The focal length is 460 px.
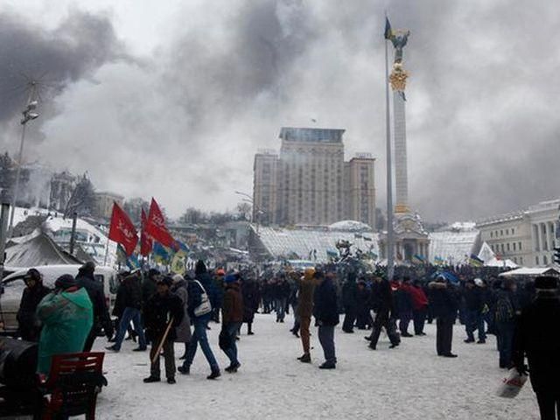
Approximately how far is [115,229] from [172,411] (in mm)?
11289

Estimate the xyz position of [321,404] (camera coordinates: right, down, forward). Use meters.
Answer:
(0.55, 2.56, 6.02)

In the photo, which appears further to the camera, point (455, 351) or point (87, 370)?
point (455, 351)

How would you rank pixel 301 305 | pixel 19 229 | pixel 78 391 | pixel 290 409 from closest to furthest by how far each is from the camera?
pixel 78 391 → pixel 290 409 → pixel 301 305 → pixel 19 229

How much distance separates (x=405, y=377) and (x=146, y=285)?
6381 millimetres

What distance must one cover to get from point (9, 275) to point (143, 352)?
522cm

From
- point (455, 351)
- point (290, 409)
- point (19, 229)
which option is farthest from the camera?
point (19, 229)

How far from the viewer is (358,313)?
51.1 ft

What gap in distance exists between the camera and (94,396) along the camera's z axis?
4363 millimetres

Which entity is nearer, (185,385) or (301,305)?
(185,385)

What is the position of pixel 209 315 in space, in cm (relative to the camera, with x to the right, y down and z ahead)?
(-123, 183, 796)

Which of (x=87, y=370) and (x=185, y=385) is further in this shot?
(x=185, y=385)

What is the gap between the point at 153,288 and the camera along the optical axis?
1120cm

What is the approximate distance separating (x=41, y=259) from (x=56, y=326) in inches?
568

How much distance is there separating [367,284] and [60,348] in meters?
13.1

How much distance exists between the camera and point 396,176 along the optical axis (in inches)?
3108

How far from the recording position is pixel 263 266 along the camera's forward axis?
5003 centimetres

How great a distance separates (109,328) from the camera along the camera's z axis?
20.5ft

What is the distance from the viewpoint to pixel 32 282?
7.06 metres

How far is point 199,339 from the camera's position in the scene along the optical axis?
7.70 meters

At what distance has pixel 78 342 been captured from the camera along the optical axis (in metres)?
4.91

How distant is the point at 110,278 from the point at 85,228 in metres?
41.3

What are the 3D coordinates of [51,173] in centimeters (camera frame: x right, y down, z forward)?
(-3372, -535, 6744)
